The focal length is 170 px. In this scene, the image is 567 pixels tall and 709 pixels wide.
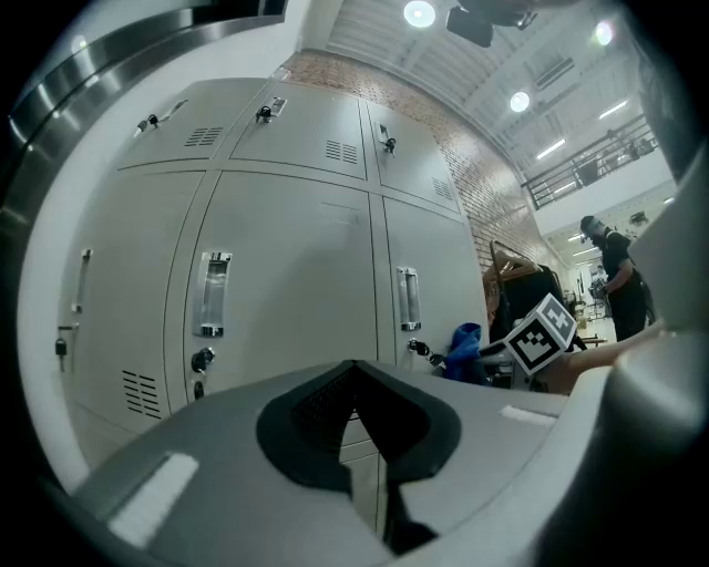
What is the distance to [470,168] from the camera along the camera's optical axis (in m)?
2.158

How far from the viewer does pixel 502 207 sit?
2.271 meters

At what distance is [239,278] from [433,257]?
338 mm

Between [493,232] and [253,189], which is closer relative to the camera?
[253,189]

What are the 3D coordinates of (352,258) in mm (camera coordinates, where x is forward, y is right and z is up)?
(254, -3, 35)

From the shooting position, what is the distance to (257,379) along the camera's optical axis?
0.172 meters

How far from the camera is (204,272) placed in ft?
0.570

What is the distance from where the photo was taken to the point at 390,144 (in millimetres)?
335

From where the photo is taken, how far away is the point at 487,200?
2.068m

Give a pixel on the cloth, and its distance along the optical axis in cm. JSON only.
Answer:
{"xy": [463, 349], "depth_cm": 25.4}

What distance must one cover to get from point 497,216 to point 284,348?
3.216m

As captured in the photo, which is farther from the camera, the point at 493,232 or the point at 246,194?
the point at 493,232

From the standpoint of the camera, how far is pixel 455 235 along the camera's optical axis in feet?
1.222

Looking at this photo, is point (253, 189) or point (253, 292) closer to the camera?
point (253, 292)

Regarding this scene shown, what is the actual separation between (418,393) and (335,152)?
0.400m

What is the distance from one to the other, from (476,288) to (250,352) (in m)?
0.470

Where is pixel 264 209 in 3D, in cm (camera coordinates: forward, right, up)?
(22.0, -13.5, 10.7)

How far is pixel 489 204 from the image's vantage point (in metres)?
2.045
